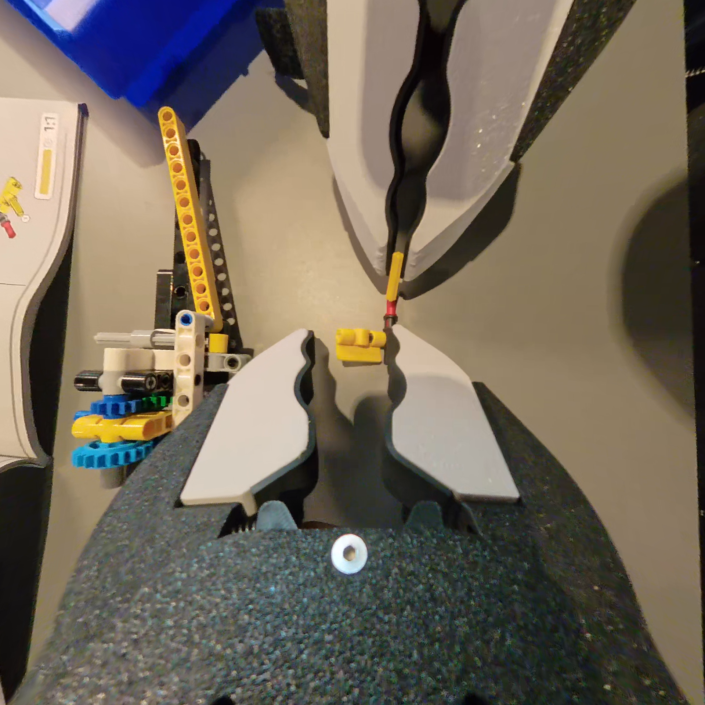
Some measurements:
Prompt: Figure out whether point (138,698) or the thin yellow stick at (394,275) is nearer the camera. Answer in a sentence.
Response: Of the two, the thin yellow stick at (394,275) and point (138,698), the one nearest the camera is point (138,698).

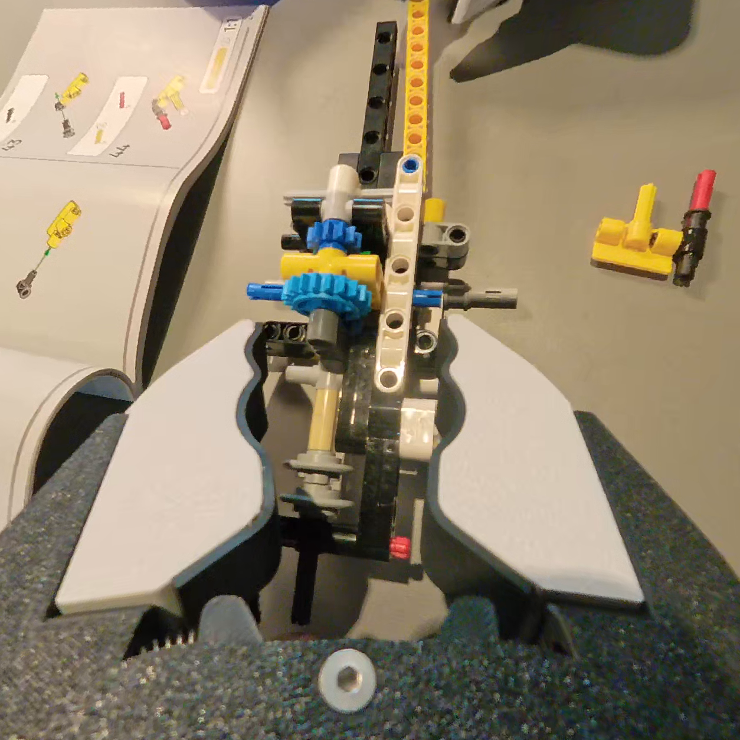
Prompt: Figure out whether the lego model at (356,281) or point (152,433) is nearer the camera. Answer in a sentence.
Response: Of the two, point (152,433) and the lego model at (356,281), the one nearest the camera is point (152,433).

